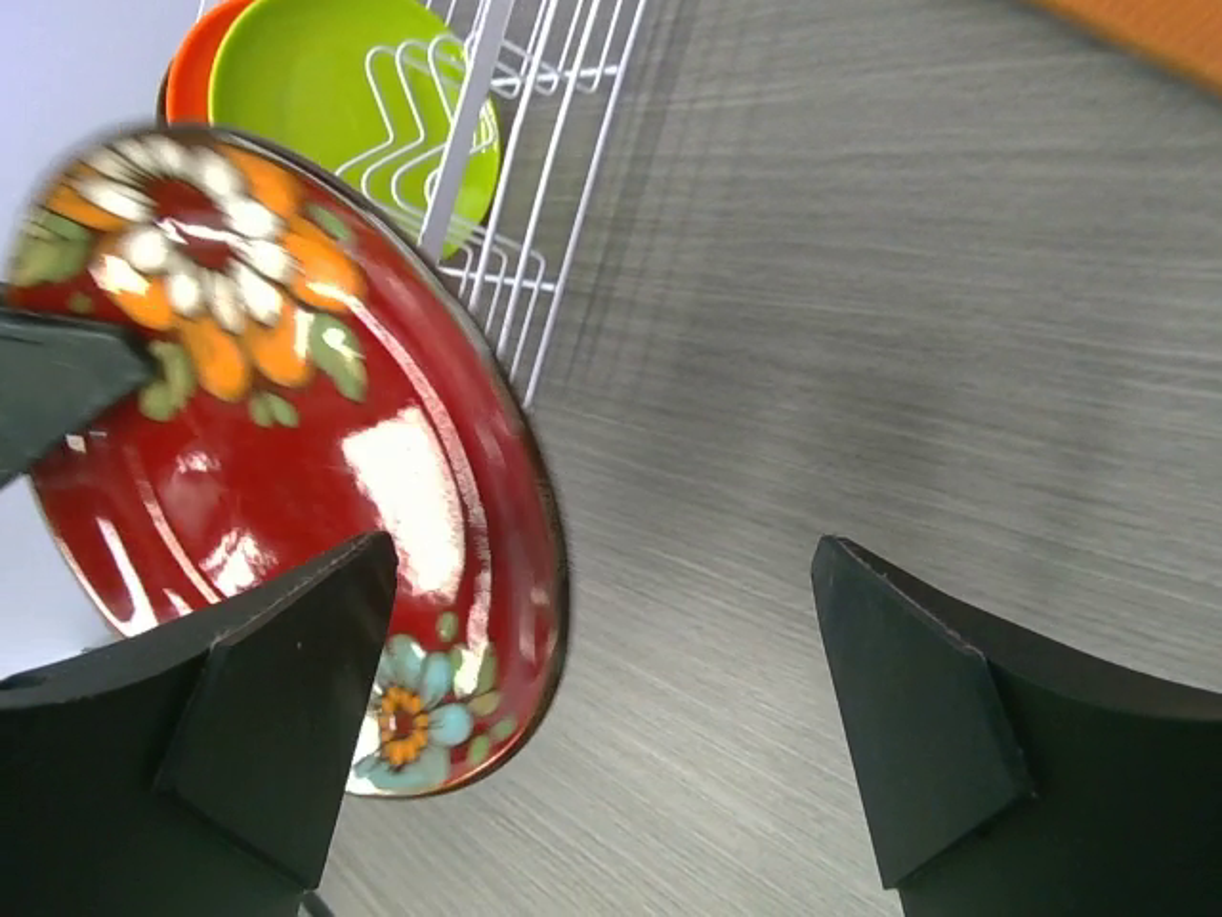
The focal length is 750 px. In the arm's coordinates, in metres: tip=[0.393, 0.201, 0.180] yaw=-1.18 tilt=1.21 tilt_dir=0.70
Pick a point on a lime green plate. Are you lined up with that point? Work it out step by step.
Lime green plate: at (344, 96)
Going straight down, the gripper lands at: (599, 547)
Offset right in the picture ~ -0.220 m
Offset up in the picture ~ 0.250 m
Picture right, in the arm's axes = (cos(yaw), sin(yaw)) = (cos(-1.18), sin(-1.18)) = (0.381, -0.925)
Picture up, in the arm's axes = (-sin(yaw), cos(yaw)) = (0.925, 0.381)
Move = offset right * picture right + offset up * picture up = -0.220 * (0.381, -0.925) + 0.250 * (0.925, 0.381) = (0.147, 0.299) m
Goal = tip + move = (0.393, 0.201) + (0.147, 0.299) = (0.540, 0.500) m
Distance to move = sqrt(0.147**2 + 0.299**2) = 0.333 m
Lined up (within 0.02 m)? 0.333 >= 0.02, so no
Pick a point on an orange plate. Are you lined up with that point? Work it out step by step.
Orange plate: at (197, 73)
Going straight down, the gripper lands at: (599, 547)
Offset right in the picture ~ -0.285 m
Offset up in the picture ~ 0.267 m
Picture right, in the arm's axes = (cos(yaw), sin(yaw)) = (cos(-1.18), sin(-1.18)) = (0.381, -0.925)
Picture up, in the arm's axes = (-sin(yaw), cos(yaw)) = (0.925, 0.381)
Move = offset right * picture right + offset up * picture up = -0.285 * (0.381, -0.925) + 0.267 * (0.925, 0.381) = (0.138, 0.365) m
Goal = tip + move = (0.393, 0.201) + (0.138, 0.365) = (0.531, 0.566) m
Distance to move = sqrt(0.138**2 + 0.365**2) = 0.390 m
Lined up (within 0.02 m)? 0.390 >= 0.02, so no
